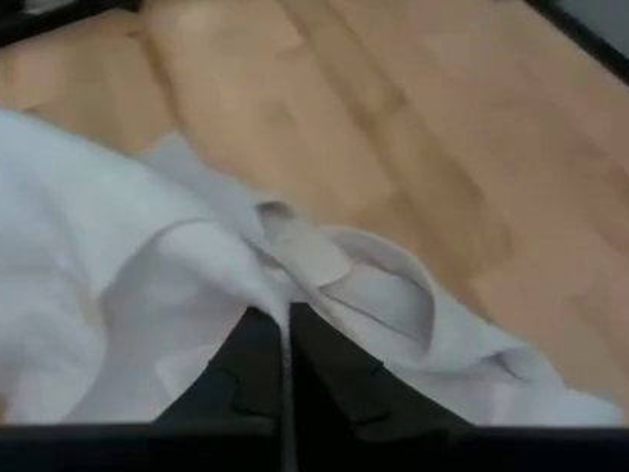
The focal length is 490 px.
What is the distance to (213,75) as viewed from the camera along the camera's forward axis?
0.45 meters

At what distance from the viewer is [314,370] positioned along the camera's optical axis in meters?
0.08

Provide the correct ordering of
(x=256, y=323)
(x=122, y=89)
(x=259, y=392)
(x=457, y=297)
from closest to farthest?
(x=259, y=392) → (x=256, y=323) → (x=457, y=297) → (x=122, y=89)

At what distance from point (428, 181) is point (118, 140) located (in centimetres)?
25.9

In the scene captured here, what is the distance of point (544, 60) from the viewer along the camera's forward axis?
43.3cm

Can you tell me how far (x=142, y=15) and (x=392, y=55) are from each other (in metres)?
0.27

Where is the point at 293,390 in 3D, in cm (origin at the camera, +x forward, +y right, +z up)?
(9.0, -0.4, -2.8)

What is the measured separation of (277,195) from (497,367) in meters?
0.19

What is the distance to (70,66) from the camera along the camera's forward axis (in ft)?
1.54

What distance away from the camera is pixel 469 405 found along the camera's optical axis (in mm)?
258

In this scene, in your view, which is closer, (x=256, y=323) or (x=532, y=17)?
(x=256, y=323)

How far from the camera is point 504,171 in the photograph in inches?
14.80

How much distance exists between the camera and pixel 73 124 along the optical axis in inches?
16.77

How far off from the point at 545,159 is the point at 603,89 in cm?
8.8

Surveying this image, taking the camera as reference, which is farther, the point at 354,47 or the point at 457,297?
the point at 354,47

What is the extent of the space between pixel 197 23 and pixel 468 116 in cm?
28.3

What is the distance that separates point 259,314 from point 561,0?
0.50 metres

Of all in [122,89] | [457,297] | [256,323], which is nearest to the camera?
[256,323]

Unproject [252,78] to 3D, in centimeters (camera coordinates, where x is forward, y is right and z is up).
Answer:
(44.3, -5.7, 14.2)

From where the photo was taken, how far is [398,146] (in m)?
0.39

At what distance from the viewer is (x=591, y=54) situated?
434mm

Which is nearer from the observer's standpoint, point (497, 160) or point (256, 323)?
point (256, 323)

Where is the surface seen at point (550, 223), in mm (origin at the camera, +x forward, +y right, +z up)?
(352, 156, 8)
